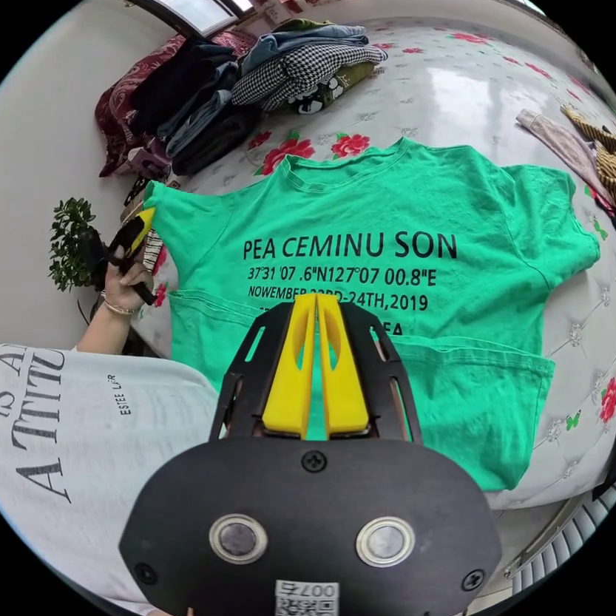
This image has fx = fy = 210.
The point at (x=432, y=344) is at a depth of 9 inches.
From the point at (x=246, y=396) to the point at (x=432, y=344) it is 9 inches.
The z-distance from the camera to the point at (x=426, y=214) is 10 inches.
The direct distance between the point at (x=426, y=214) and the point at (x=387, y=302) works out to 6 inches.
